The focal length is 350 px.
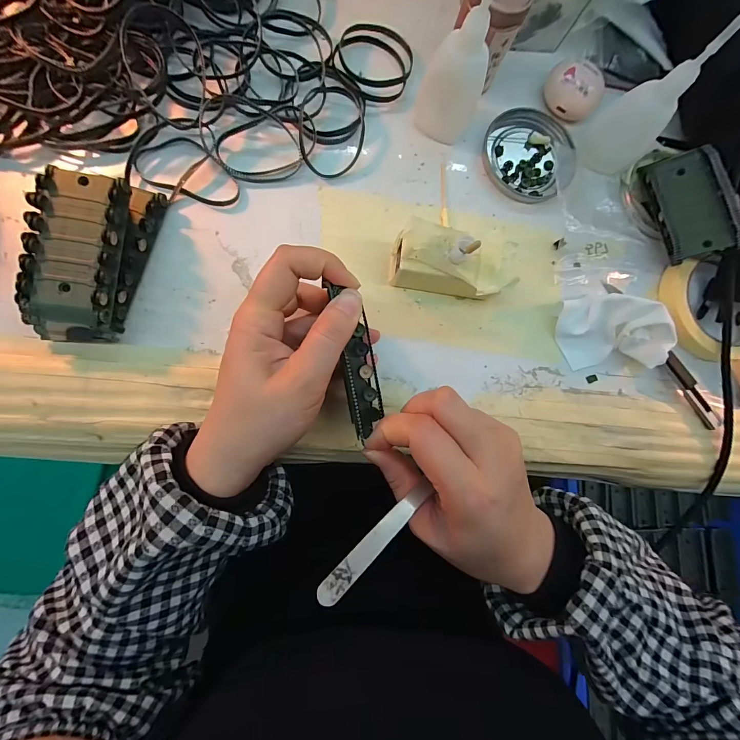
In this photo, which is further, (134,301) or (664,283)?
(664,283)

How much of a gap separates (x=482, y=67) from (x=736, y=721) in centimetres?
42.7

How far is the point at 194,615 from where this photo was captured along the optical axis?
0.221 metres

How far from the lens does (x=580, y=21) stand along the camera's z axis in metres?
0.313

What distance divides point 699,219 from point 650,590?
0.917ft

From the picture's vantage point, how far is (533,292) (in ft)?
0.911

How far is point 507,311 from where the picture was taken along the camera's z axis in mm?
273

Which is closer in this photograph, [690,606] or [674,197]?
[690,606]

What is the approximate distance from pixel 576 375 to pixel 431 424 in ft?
0.553

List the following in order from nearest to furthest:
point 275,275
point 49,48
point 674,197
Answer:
1. point 275,275
2. point 49,48
3. point 674,197

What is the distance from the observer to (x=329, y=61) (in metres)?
0.270

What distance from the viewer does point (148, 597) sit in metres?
0.188

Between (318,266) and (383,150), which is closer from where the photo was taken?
(318,266)

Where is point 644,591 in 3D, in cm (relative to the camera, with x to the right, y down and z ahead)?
(17.5, 14.1, 22.2)

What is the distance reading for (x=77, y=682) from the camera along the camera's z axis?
196mm

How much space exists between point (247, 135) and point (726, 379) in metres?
0.418

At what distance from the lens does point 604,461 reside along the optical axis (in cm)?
26.9

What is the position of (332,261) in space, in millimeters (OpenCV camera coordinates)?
(-20, -58, 185)

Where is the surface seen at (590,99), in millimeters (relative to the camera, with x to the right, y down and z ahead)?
(183, -224, 288)

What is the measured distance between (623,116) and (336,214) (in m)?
0.225

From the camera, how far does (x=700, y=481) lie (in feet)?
0.919

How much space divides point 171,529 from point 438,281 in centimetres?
21.0

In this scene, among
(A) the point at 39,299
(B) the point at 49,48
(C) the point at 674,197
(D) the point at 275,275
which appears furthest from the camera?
(C) the point at 674,197
